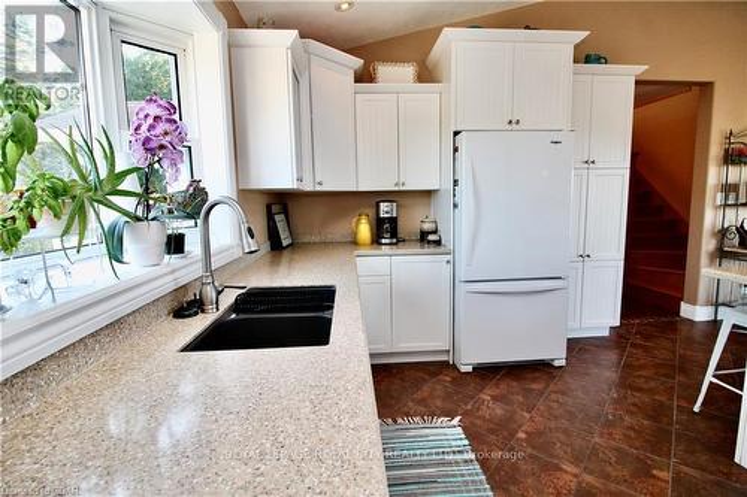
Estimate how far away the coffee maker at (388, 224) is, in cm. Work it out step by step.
Edge pixels: (386, 199), (387, 244)
Actual size ≈ 36.9 cm
Apparent size = √((387 - 386)² + (244 - 199)²) = 45 px
Focal length ≈ 360 px
Depth = focal length · actual size / apparent size = 360 · 36.9 / 45 = 295.2 cm
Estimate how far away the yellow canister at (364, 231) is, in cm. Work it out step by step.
Edge pixels: (363, 212), (363, 246)
Actual size ≈ 28.0 cm
Apparent size = 246 - 212 = 34 px
Depth = focal length · actual size / apparent size = 360 · 28.0 / 34 = 296.5 cm
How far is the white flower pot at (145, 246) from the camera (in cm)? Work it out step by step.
Edge pixels: (145, 220), (145, 267)
Actual size ≈ 15.0 cm
Apparent size = 267 - 220 = 47 px
Depth = focal length · actual size / apparent size = 360 · 15.0 / 47 = 114.9 cm
